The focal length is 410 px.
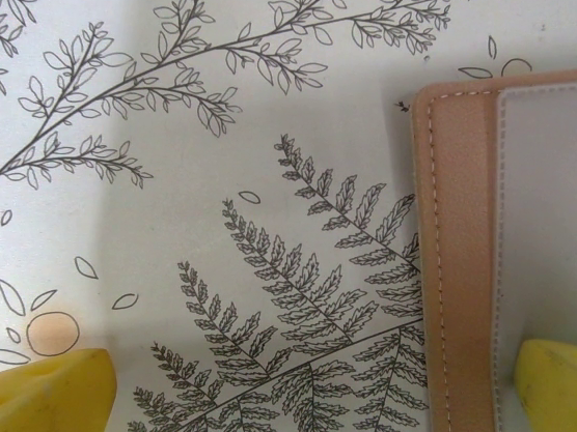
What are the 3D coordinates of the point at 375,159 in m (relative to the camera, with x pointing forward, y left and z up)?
(0.093, -0.020, 0.013)

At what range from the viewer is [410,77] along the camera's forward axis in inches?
3.62

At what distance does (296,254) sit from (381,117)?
3.7 centimetres

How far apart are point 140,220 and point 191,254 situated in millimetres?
14

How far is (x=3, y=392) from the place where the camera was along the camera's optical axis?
7.4 cm

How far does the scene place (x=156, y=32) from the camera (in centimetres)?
9.4

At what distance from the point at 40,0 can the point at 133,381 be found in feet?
0.302

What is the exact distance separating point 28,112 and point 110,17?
29 mm

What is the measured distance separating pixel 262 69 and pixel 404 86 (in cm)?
3.3

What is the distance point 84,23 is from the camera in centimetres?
9.5

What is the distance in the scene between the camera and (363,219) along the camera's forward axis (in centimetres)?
9.4

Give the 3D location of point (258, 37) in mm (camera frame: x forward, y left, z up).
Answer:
(93, 7, 41)

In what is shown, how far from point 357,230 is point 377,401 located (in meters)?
0.042

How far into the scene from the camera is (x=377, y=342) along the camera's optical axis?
0.096 m

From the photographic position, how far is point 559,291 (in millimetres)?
92

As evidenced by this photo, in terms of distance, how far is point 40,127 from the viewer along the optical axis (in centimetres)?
9.7

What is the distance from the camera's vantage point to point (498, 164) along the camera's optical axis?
0.081 metres

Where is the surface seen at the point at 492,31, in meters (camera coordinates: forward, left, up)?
(0.090, -0.047, 0.043)
